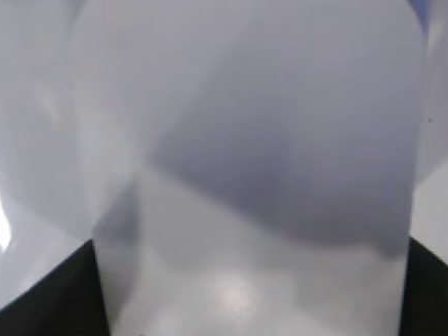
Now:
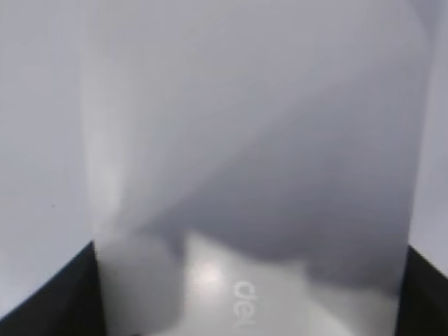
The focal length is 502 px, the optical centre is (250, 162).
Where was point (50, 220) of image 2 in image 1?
out of view
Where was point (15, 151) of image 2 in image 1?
out of view
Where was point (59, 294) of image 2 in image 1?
on the gripper
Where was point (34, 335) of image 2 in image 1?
on the gripper
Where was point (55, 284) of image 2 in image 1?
on the gripper
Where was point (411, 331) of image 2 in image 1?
on the gripper
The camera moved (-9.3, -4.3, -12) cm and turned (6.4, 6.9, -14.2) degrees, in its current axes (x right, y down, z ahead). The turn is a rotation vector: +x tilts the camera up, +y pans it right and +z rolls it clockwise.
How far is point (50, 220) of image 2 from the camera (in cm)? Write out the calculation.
Match in image 1: out of view, so can't triangulate
Depth by eye ≈ 24.7 cm
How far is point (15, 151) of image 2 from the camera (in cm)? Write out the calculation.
Match in image 1: out of view, so can't triangulate
Depth by eye ≈ 23.7 cm
